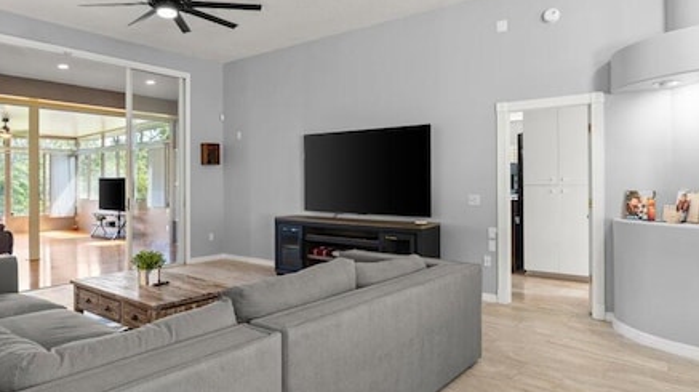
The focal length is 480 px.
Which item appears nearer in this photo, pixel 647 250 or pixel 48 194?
pixel 647 250

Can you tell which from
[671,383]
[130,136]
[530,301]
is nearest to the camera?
[671,383]

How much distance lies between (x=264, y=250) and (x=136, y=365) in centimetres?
569

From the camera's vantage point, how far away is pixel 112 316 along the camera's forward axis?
3.41 m

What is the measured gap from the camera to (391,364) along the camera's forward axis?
237 centimetres

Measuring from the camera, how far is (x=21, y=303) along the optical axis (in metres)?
2.91

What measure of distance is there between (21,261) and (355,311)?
6.88 meters

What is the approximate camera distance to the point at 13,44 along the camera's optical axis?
16.0ft

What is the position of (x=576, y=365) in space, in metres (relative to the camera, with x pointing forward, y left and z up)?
(3.44, -1.49, -1.12)

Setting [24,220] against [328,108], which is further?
[24,220]

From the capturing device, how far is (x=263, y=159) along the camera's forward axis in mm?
6968

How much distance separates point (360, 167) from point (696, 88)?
317 cm

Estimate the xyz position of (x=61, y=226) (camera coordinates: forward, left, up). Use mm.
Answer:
(10921, 6965, -739)

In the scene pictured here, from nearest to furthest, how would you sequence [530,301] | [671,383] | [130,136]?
[671,383] < [530,301] < [130,136]

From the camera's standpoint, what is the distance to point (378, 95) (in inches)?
231

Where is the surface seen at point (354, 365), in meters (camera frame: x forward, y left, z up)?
(2.11, -0.01, -0.73)

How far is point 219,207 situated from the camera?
7.39 metres

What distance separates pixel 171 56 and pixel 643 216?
5.87 m

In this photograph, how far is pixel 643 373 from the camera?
335cm

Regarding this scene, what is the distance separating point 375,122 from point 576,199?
262cm

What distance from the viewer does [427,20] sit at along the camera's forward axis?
543cm

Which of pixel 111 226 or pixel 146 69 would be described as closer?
pixel 146 69

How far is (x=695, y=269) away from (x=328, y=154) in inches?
149
